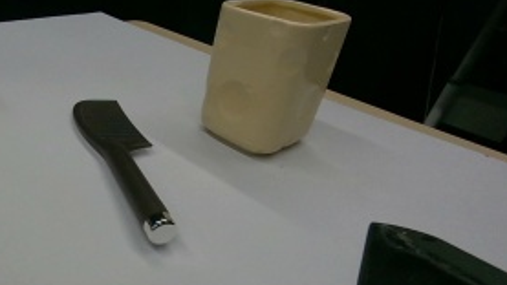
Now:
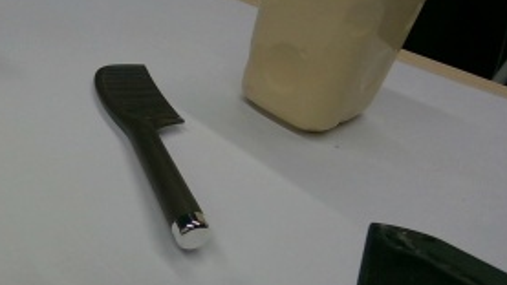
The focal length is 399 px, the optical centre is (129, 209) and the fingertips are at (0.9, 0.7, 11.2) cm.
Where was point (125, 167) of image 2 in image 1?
[101, 181]
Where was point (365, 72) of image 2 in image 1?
[298, 104]
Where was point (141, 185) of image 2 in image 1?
[116, 196]
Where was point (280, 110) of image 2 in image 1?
[233, 136]
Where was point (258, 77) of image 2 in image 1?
[214, 109]
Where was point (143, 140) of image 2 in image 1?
[117, 159]
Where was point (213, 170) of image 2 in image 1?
[178, 184]
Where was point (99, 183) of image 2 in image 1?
[79, 194]
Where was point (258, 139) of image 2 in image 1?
[216, 161]
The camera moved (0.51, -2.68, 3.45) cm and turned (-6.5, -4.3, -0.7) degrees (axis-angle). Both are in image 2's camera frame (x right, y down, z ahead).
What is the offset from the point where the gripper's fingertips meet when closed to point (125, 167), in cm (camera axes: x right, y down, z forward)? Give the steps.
Same point in image 1: (101, 181)
Lens distortion: small
Corrected for the turn = (101, 181) rotated by (6.5, 4.3, 0.7) degrees = (131, 135)
Parallax in y = 135 - 167 = -32 px
Pixels from centre = 135 - 209 = -74 px
Depth = (focal length * move down - pixels from centre * move ahead) / parallax = (399 * (-2.68) - (-74) * 3.45) / (-32) = (-1069.32 - (-255.3)) / (-32) = -814.02 / (-32) = 25.4 cm
Right of the camera = (x - centre x) * depth / focal length = (125 - 129) * 25.4 / 399 = -0.3 cm
Down from the camera = (y - centre y) * depth / focal length = (167 - 209) * 25.4 / 399 = -2.7 cm
Offset = (right, down, depth) - fingertips = (-0.3, -2.7, 25.4) - (0.9, 0.7, 11.2) = (-1.2, -3.4, 14.2) cm
Would closing now pinch that exact spot? no
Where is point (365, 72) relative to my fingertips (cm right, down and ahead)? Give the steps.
Same point in image 1: (298, 104)
Lens distortion: small
Corrected for the turn = (298, 104) rotated by (6.5, 4.3, 0.7) degrees = (344, 51)
Parallax in x = 344 - 365 = -21 px
Pixels from centre = 344 - 129 = 215 px
Depth = (focal length * move right - pixels from centre * move ahead) / parallax = (399 * 0.51 - 215 * 3.45) / (-21) = (203.49 - 741.75) / (-21) = -538.26 / (-21) = 25.6 cm
Right of the camera = (x - centre x) * depth / focal length = (365 - 129) * 25.6 / 399 = 15.1 cm
Down from the camera = (y - centre y) * depth / focal length = (72 - 209) * 25.6 / 399 = -8.8 cm
Offset = (right, down, depth) - fingertips = (15.1, -8.8, 25.6) - (0.9, 0.7, 11.2) = (14.2, -9.5, 14.4) cm
Would closing now pinch that exact spot? no
